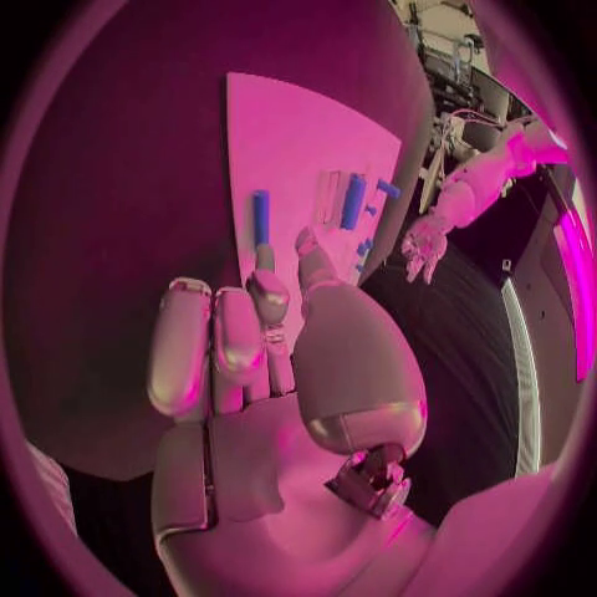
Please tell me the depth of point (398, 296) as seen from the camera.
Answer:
1058 mm.
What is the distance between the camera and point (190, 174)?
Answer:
89 mm.
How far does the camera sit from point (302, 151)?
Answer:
143 mm.
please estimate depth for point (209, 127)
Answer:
81 mm.
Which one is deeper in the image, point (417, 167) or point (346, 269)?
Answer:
Point (417, 167).
